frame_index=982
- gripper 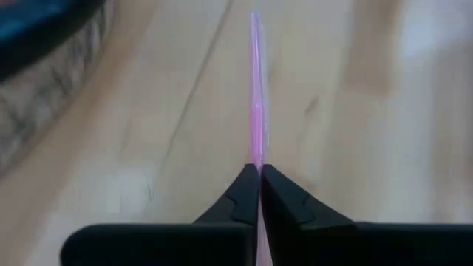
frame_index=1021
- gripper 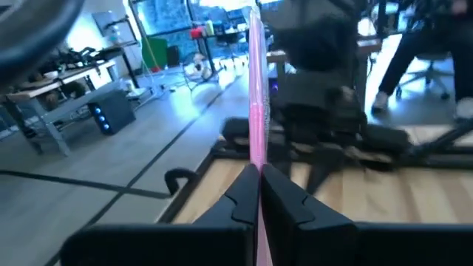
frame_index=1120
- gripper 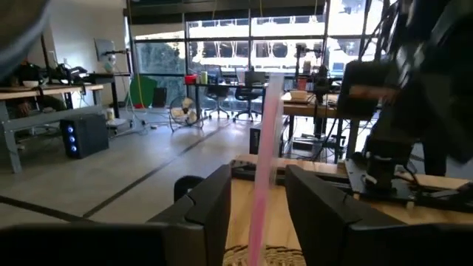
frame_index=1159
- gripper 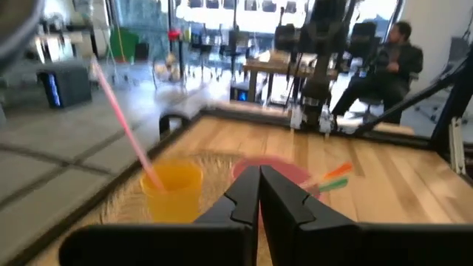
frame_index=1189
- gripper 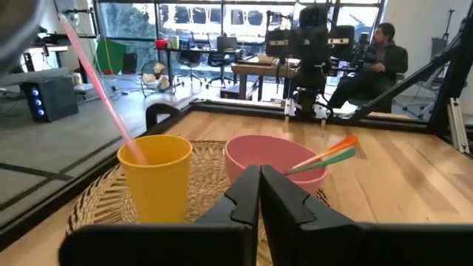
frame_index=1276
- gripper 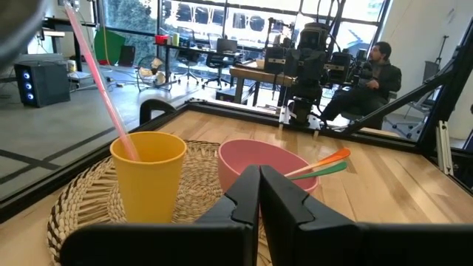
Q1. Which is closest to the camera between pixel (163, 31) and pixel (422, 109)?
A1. pixel (422, 109)

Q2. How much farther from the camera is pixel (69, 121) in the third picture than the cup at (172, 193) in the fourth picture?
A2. 2.609 m

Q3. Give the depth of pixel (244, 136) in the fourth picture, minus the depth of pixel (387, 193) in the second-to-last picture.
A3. 0.309 m

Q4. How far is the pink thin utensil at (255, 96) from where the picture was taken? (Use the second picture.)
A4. 0.117 m

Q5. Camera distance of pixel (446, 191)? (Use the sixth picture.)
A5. 0.516 m

